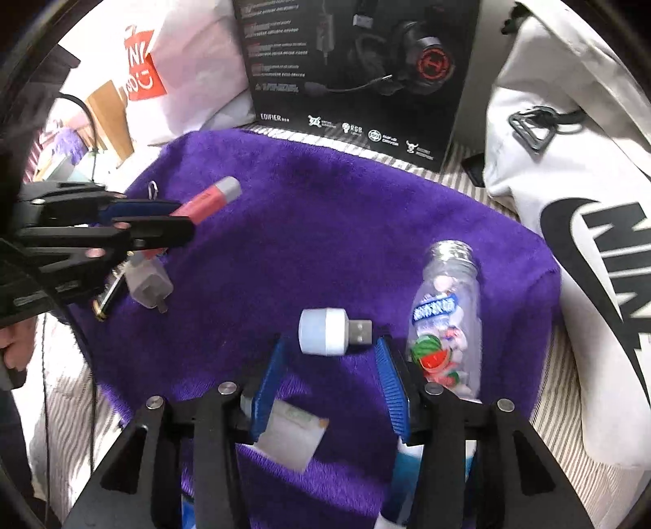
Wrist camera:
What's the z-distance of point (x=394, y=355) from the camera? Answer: About 9.7cm.
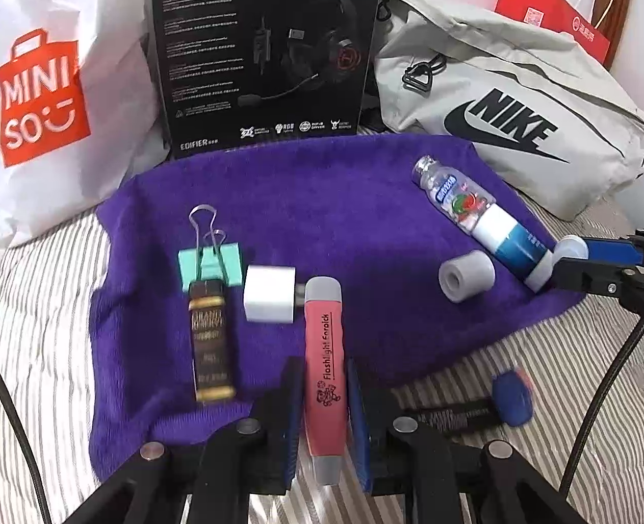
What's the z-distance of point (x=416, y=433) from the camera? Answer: About 6.9cm.
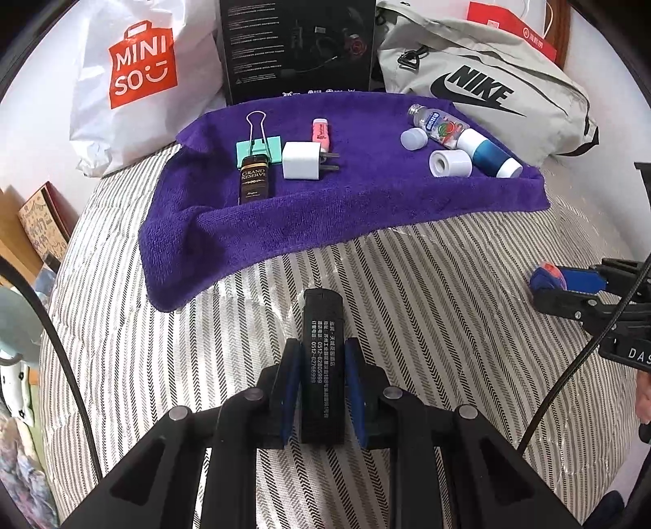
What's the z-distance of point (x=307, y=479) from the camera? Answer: About 9.0cm.
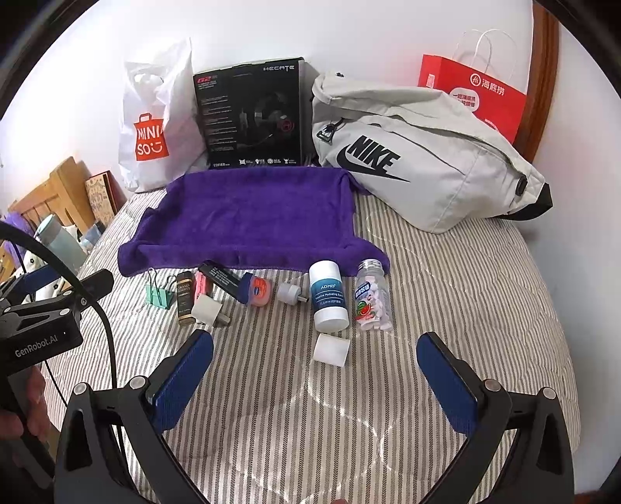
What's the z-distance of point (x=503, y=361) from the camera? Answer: About 21.3cm.
